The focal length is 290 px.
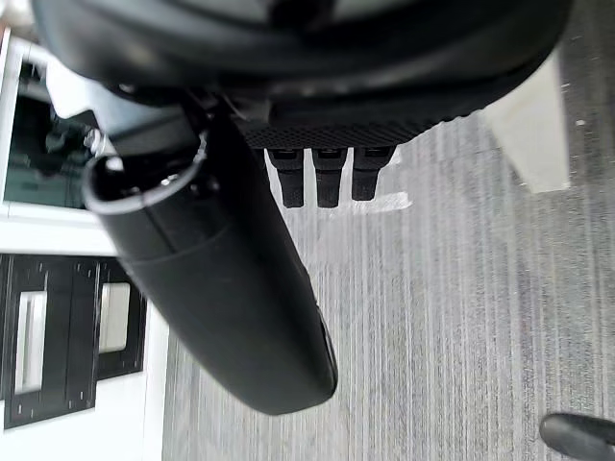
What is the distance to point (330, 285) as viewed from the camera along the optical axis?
0.812m

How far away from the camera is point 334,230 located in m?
0.812

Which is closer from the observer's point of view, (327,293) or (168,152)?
(168,152)

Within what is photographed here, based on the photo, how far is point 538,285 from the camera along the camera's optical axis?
49.6 centimetres

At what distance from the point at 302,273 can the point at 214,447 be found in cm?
137.1

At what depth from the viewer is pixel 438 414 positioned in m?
0.598

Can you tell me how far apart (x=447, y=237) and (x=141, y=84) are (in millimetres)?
641

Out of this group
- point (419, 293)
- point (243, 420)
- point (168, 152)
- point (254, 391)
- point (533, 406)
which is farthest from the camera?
point (243, 420)

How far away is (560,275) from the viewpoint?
1.565ft

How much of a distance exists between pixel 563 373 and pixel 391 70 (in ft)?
2.075

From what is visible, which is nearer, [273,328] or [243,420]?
[273,328]

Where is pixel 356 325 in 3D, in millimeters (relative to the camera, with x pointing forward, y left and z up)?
(747, -114, -233)

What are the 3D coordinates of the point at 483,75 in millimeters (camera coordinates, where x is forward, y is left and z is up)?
(49, -30, 27)

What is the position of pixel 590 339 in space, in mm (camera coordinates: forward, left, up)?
(446, -439, -164)

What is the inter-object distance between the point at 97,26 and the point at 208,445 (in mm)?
1452

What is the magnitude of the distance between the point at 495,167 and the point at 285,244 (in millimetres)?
619

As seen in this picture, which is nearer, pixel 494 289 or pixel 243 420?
pixel 494 289

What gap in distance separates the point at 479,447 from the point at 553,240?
40.7 cm

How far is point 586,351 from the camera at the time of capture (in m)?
0.448

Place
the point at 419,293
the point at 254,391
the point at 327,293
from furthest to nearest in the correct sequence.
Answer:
the point at 327,293 → the point at 419,293 → the point at 254,391

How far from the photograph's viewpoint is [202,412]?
119.1cm

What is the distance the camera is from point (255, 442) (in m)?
0.964

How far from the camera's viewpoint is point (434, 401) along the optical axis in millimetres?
604
